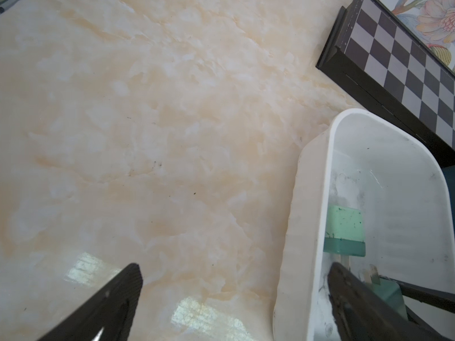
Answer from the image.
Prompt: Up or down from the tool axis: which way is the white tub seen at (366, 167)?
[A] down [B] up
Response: A

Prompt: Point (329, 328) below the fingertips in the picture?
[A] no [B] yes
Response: B

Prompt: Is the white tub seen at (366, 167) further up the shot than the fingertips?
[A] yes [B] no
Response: A

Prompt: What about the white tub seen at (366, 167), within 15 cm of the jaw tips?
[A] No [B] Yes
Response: A

